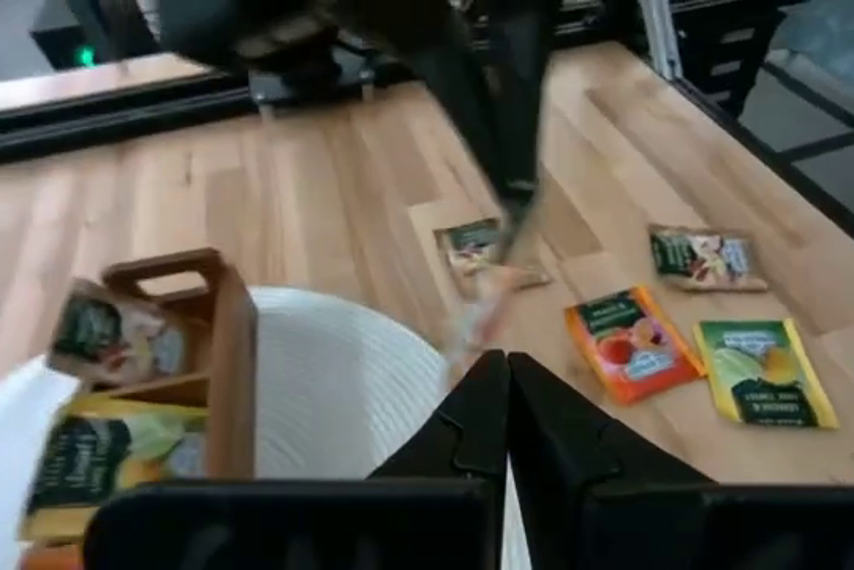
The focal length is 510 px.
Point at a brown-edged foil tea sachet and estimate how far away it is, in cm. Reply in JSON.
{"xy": [704, 258], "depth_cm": 37.9}
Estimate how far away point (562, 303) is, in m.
0.363
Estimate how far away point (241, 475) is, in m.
0.274
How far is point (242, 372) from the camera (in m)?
0.308
